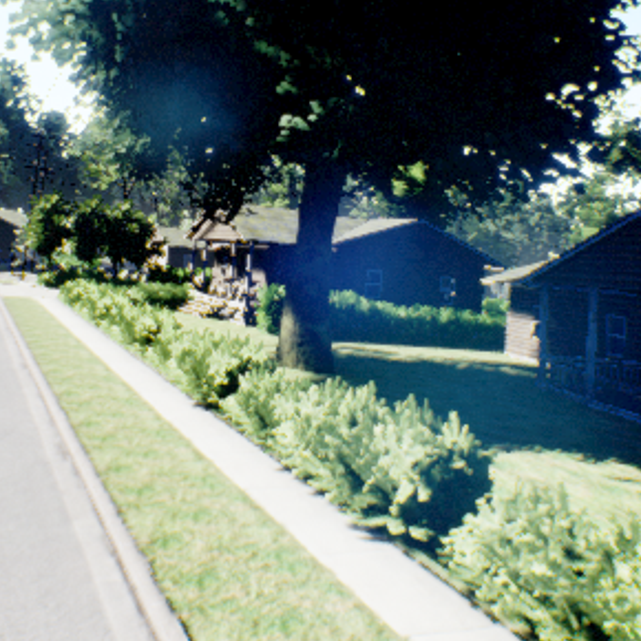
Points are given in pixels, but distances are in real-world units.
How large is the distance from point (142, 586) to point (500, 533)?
3658 mm

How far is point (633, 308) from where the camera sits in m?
28.6

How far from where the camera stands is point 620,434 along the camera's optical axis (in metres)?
19.2

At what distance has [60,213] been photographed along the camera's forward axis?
51.2 m

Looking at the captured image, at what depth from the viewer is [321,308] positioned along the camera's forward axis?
23.9m

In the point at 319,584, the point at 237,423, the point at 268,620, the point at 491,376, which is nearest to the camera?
the point at 268,620

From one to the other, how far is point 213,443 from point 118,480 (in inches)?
112

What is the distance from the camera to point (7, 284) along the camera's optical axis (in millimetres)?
48956

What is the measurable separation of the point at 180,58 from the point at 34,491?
12084mm

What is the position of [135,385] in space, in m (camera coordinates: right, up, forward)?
(-4.51, -1.46, 17.29)

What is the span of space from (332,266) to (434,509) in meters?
30.2

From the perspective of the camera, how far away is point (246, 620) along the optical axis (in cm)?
700

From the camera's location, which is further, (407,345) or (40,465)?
(407,345)

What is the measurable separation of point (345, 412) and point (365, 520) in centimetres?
225

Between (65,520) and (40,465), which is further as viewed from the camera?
(40,465)

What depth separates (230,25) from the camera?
20.3 m

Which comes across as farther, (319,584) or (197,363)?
(197,363)

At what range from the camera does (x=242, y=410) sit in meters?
15.0

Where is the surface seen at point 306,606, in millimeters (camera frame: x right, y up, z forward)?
(-190, -2637, 7428)

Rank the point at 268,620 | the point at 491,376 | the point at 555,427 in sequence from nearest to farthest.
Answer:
1. the point at 268,620
2. the point at 555,427
3. the point at 491,376

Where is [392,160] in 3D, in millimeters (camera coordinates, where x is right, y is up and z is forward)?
(1945, 4523, 19393)

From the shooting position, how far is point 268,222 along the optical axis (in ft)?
130

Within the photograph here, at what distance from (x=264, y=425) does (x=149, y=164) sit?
1542 centimetres
